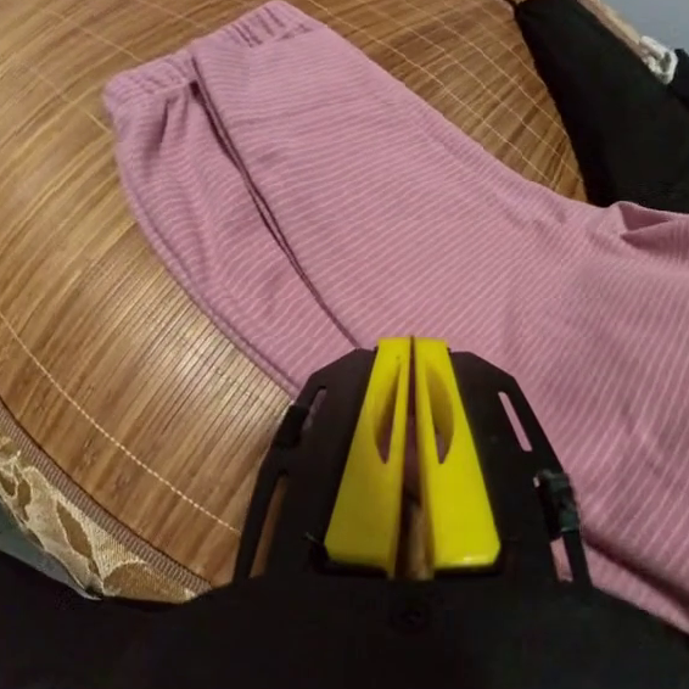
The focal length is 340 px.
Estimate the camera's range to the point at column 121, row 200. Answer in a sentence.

The estimated depth of the point at column 121, row 200 from the camera is 0.208 metres.

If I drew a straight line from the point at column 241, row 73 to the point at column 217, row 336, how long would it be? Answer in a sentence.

The real-world distance between the point at column 241, row 73 and the point at column 217, row 336 is approximately 0.184 metres.

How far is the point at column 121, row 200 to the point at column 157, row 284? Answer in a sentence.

distance from the point at column 121, row 200 to the point at column 157, row 284 is roughly 0.074 metres

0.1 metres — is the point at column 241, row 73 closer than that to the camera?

No.

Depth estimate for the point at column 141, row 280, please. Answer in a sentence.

Looking through the camera, the point at column 141, row 280 is about 0.204 metres away.

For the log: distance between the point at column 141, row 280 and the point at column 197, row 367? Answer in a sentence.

A string stretched from the point at column 141, row 280 to the point at column 197, row 367 would measure 0.068 metres.

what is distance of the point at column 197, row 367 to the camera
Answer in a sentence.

The point at column 197, row 367 lies at roughly 0.204 metres from the camera.

